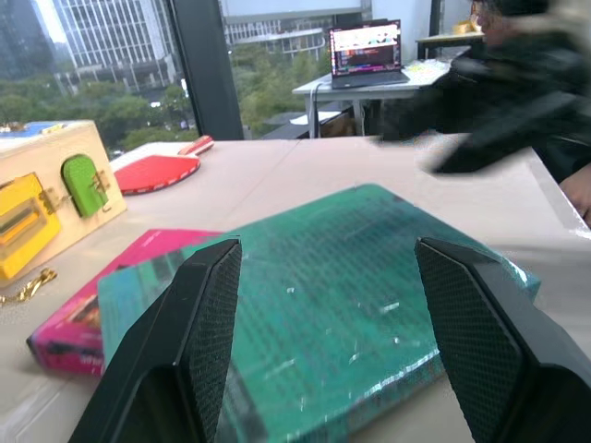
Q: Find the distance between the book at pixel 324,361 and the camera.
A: The depth is 18 cm.
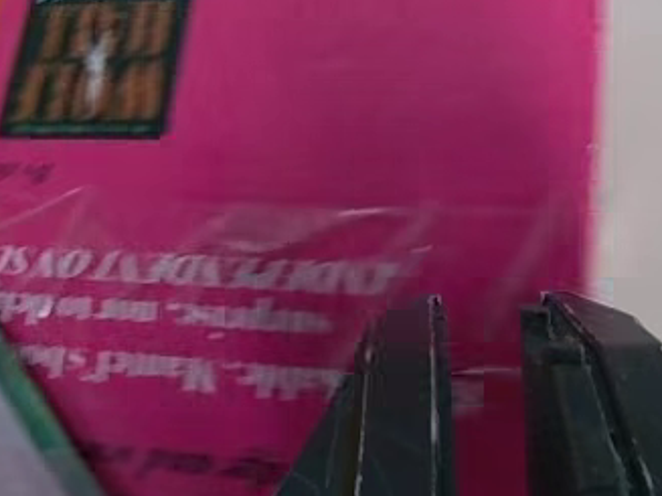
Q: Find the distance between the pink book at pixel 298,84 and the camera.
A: The depth is 13 cm.
